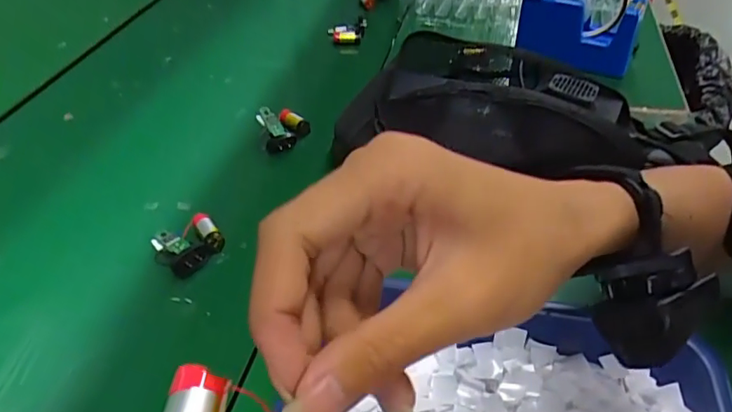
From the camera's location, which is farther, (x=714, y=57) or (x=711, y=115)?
(x=714, y=57)

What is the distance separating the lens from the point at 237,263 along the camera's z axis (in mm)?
429

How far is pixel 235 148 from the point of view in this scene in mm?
572

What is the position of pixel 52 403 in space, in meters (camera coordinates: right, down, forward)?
(-0.209, 0.131, 0.344)

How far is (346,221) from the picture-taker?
15.1 cm

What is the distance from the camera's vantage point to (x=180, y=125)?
2.147 ft

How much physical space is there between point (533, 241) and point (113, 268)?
1.205 feet

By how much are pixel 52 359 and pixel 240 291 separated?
0.136 meters

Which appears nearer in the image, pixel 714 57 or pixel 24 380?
pixel 24 380

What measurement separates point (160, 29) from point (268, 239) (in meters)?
0.639

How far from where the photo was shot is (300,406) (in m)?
0.142

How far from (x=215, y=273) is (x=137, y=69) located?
14.59 inches

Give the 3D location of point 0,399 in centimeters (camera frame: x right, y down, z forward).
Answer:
(-24.6, 13.0, 34.8)

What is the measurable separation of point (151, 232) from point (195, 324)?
101 millimetres

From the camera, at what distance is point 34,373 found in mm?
359

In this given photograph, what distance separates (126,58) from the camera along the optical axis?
0.645 m

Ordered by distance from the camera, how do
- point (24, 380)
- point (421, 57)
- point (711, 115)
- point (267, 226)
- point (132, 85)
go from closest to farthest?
point (267, 226) < point (24, 380) < point (421, 57) < point (132, 85) < point (711, 115)

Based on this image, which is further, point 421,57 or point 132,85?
point 132,85

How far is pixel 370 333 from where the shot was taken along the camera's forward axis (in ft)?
0.495

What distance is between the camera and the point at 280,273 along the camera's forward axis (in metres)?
0.145

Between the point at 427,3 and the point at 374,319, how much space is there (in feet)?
2.268

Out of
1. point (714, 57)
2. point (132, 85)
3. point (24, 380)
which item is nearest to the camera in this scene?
point (24, 380)

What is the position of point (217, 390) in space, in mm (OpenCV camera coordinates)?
(-41, 51, 143)
